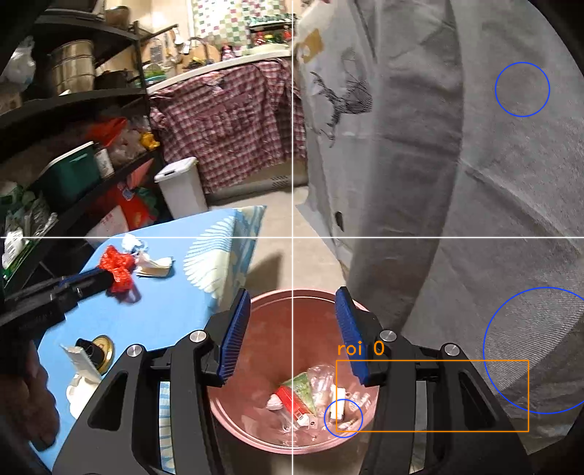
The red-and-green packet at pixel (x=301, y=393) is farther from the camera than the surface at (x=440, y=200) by 7 in.
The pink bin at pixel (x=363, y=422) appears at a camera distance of 7 in.
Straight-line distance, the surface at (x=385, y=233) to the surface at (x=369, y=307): 6 in.
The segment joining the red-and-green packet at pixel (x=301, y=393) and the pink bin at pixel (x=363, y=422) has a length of 10 in.
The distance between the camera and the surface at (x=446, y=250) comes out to 8 in.
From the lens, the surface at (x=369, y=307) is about 14 in away.
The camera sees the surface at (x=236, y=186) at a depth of 52 in.
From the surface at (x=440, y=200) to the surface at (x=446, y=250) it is 2 in.
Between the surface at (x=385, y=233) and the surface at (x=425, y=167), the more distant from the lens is the surface at (x=385, y=233).
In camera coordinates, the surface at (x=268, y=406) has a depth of 15 in.
